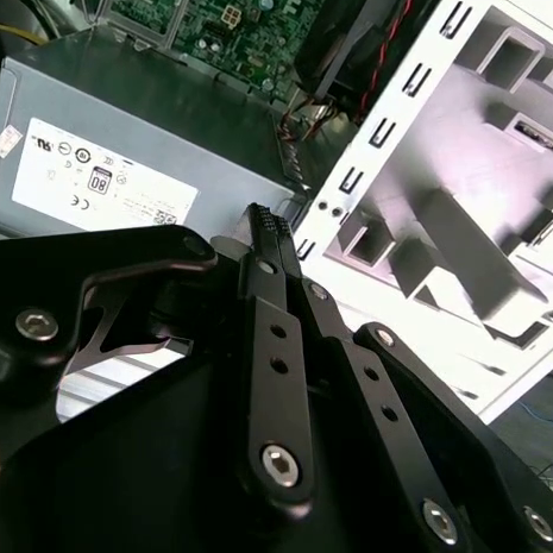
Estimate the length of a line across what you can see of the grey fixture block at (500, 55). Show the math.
Actual span ~ 3.8 cm
Edge pixels: (485, 79), (518, 29)
Apparent span = sqrt((518 - 485)**2 + (79 - 29)**2) = 60 px
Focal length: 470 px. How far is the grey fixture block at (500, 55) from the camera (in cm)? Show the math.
Distance from the camera = focal length * actual span / apparent span = 470 * 3.8 / 60 = 29.8 cm
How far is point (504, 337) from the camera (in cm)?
40.7
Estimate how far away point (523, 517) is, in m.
0.074
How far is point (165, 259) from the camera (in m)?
0.105
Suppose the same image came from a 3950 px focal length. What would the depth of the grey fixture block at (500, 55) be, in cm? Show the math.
Distance from the camera = focal length * actual span / apparent span = 3950 * 3.8 / 60 = 250.2 cm
